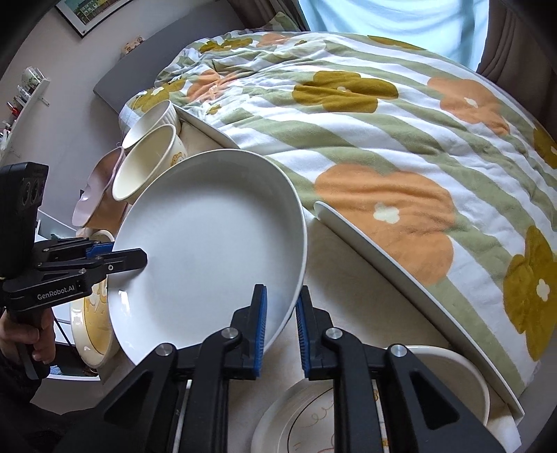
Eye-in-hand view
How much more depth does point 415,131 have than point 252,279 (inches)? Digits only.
8.7
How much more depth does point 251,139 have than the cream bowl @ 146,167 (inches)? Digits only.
9.3
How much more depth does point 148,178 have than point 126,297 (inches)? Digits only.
1.5
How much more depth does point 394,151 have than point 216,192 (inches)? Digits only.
7.8
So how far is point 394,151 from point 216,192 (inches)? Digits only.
14.8
